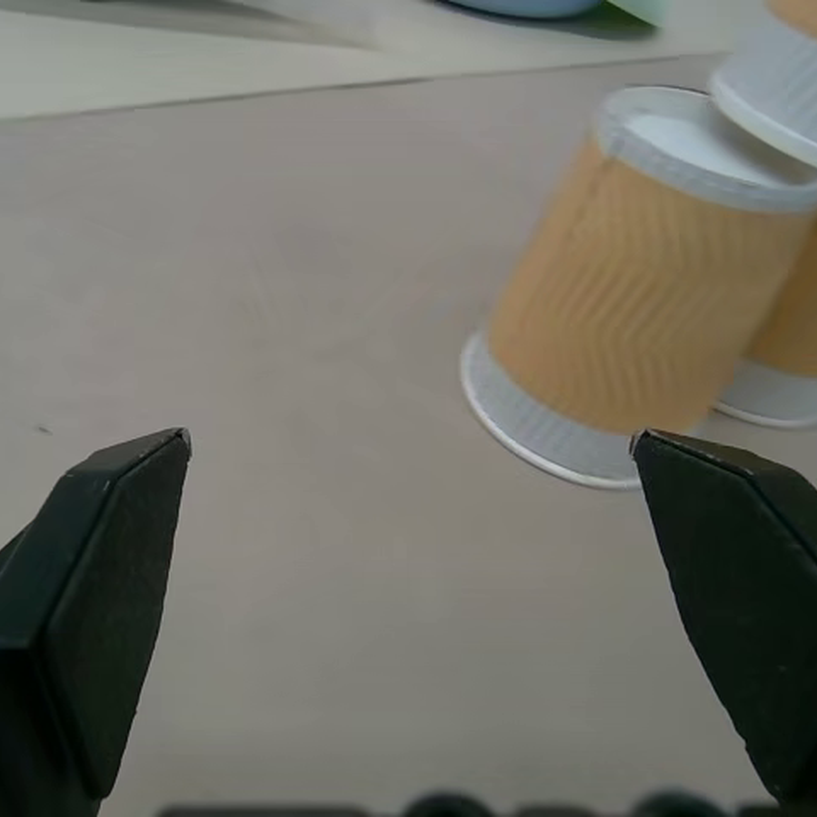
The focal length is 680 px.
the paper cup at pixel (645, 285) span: 95 mm
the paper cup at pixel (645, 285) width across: 61 mm
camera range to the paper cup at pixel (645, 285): 162 mm
